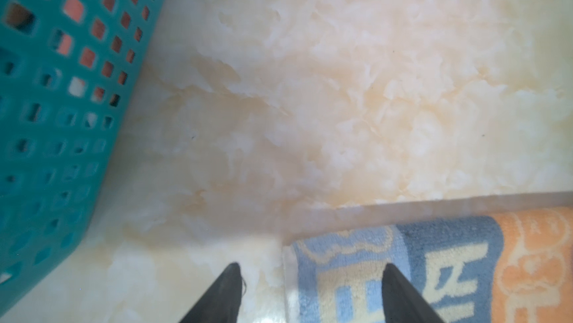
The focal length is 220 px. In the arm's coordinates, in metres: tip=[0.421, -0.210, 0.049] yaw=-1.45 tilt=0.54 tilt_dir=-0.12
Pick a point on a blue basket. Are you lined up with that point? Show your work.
Blue basket: at (80, 2)
Going straight down, the gripper lands at: (301, 252)
Offset right in the picture ≈ -0.075 m
Offset up in the picture ≈ 0.094 m
Picture right, in the arm's axes = (cos(yaw), sin(yaw)) = (cos(-1.45), sin(-1.45)) = (0.121, -0.993)
Picture up, in the arm's axes = (-sin(yaw), cos(yaw)) = (0.993, 0.121)
Move = offset right × picture right + offset up × picture up = -0.075 × (0.121, -0.993) + 0.094 × (0.993, 0.121) = (0.084, 0.086) m
Target = tip + move = (0.421, -0.210) + (0.084, 0.086) = (0.505, -0.124) m
Length of the move = √(0.084² + 0.086²) = 0.120 m
Lined up (within 0.02 m)? 0.120 ≥ 0.02, so no
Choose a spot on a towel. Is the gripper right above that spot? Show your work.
Towel: at (526, 279)
Going straight down, the gripper lands at: (301, 252)
Offset right in the picture ≈ 0.149 m
Offset up in the picture ≈ -0.026 m
Picture right, in the arm's axes = (cos(yaw), sin(yaw)) = (cos(-1.45), sin(-1.45)) = (0.121, -0.993)
Picture up, in the arm's axes = (-sin(yaw), cos(yaw)) = (0.993, 0.121)
Move = offset right × picture right + offset up × picture up = 0.149 × (0.121, -0.993) + (-0.026) × (0.993, 0.121) = (-0.008, -0.151) m
Target = tip + move = (0.421, -0.210) + (-0.008, -0.151) = (0.413, -0.361) m
Length of the move = √((-0.008)² + (-0.151)²) = 0.151 m
Lined up (within 0.02 m)? 0.151 ≥ 0.02, so no
